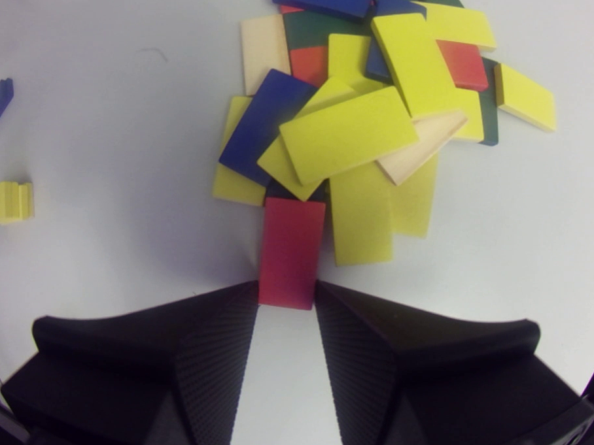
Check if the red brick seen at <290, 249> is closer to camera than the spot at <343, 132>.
no
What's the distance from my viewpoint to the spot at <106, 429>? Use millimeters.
33
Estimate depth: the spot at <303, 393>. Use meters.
0.120
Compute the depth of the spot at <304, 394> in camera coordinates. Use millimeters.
120
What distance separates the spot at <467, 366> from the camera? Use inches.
1.9
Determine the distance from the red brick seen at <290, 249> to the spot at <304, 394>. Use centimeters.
6.8
